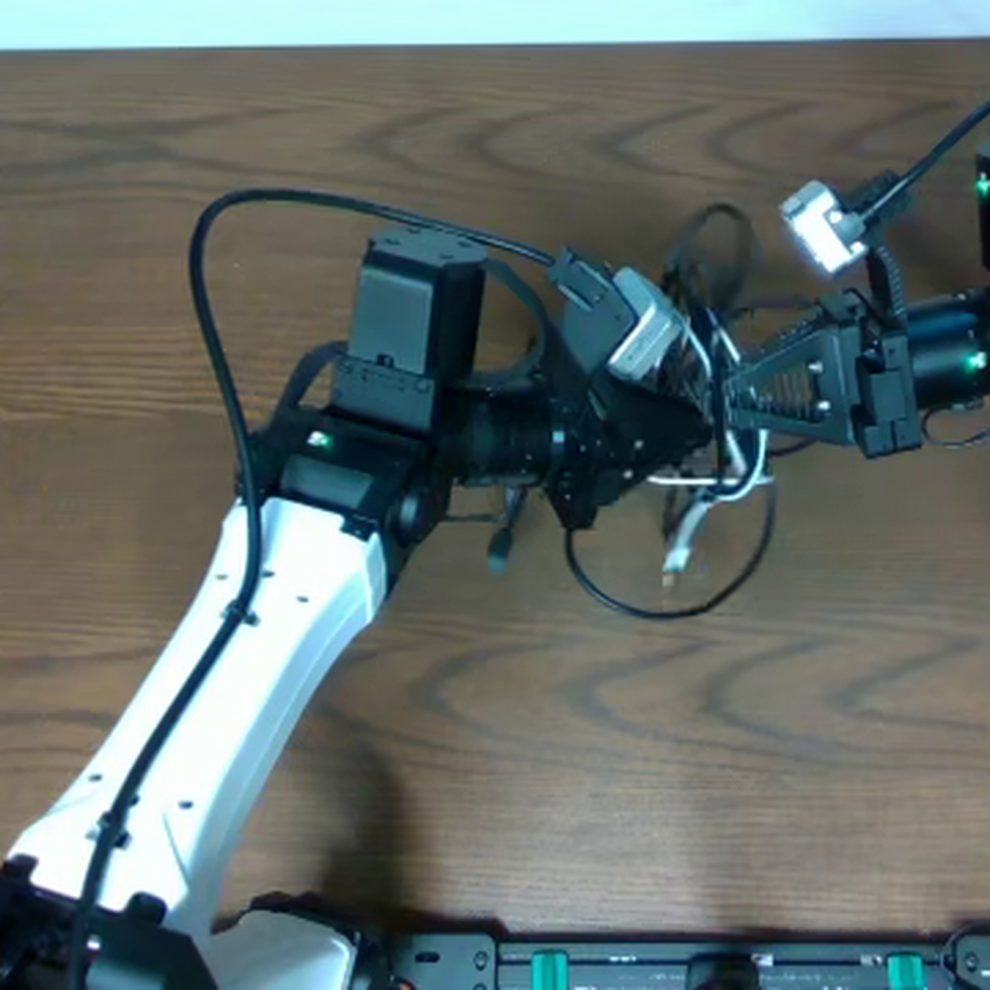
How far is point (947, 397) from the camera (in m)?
0.647
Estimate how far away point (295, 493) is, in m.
0.529
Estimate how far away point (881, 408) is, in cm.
63.3
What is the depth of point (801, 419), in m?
0.656
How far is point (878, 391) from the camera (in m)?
0.655
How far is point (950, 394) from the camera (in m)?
0.645
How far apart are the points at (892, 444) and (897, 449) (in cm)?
0.4
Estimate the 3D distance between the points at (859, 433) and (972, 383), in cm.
6.2
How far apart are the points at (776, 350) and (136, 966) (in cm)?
41.1
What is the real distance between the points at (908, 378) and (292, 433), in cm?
29.3
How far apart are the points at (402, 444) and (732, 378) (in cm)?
18.9
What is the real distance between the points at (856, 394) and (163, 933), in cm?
40.7
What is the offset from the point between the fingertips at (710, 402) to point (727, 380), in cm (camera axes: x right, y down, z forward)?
0.8, -1.1, -0.8
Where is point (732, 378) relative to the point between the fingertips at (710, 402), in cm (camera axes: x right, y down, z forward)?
1.1, -1.2, -1.0
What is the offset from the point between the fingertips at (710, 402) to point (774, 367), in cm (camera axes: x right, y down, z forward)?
3.1, -1.7, -1.6
